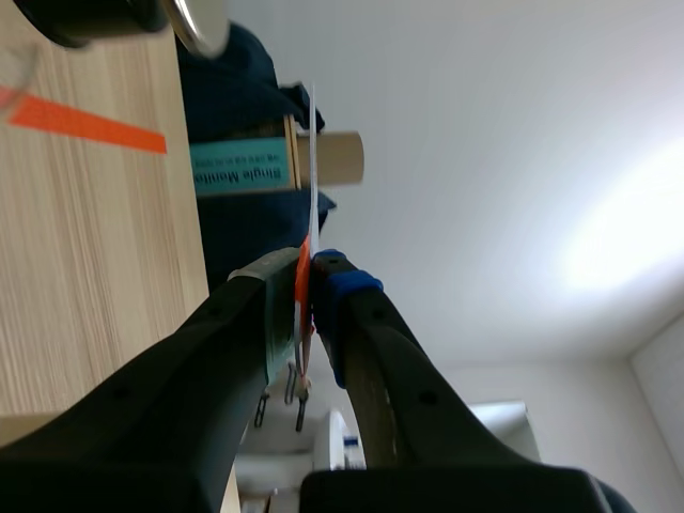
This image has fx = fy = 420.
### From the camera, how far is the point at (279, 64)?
Depth: 91.5 cm.

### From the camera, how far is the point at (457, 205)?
Depth: 127.3 cm.

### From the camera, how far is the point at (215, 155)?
Depth: 54.2 cm.

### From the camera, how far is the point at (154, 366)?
Depth: 7.0 cm.

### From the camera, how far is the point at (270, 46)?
Depth: 88.6 cm.

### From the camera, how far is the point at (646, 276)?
Depth: 157.2 cm.

